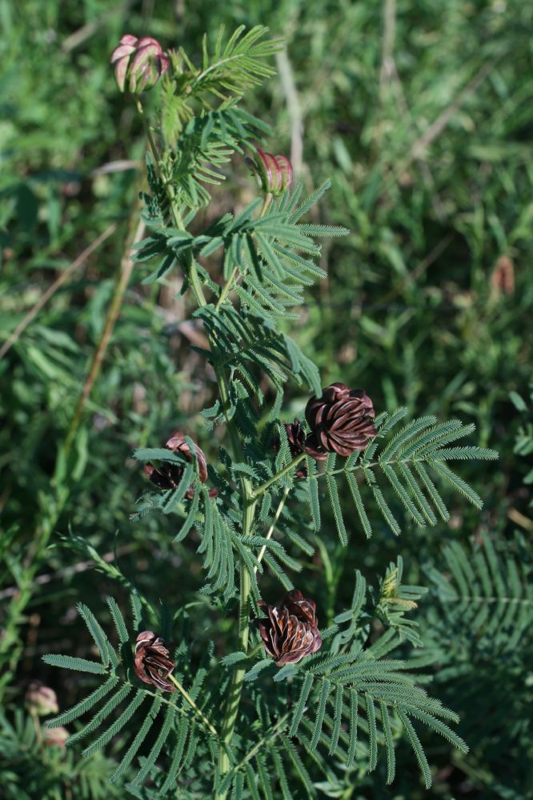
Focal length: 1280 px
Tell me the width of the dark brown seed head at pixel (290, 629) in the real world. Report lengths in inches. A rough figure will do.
1 inch

